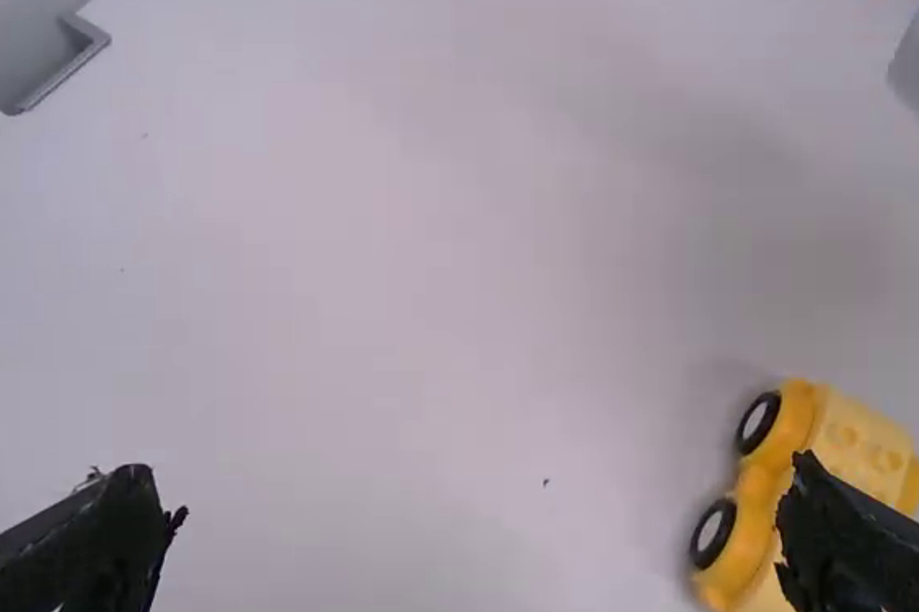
the car at pixel (859, 437) approach-axis distance ahead of gripper:
4.3 inches
sideways alignment to the car at pixel (859, 437):
right 5.6 inches
